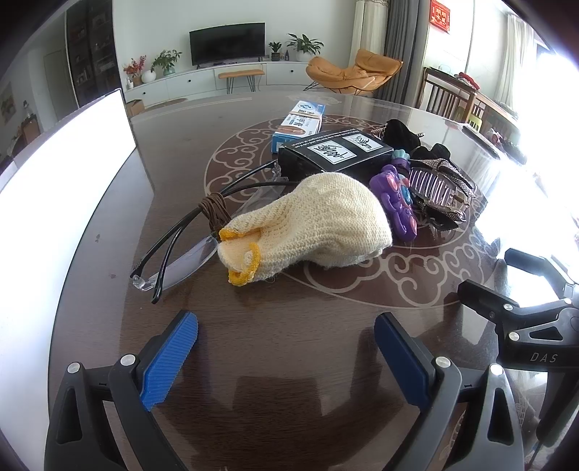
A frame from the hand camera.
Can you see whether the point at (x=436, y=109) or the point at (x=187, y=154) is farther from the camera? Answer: The point at (x=436, y=109) is further away.
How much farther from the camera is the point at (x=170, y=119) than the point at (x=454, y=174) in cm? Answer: 18.2cm farther.
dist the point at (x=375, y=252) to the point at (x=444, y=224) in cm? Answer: Straight line: 8.7cm.
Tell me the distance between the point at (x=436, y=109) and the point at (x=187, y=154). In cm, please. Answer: Just about 245.4cm.
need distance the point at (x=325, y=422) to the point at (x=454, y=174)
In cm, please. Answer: About 20.2cm, straight-line.
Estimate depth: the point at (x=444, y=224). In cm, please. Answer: That's 14.9cm.
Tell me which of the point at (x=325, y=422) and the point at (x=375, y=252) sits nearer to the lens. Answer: The point at (x=325, y=422) is closer to the camera.
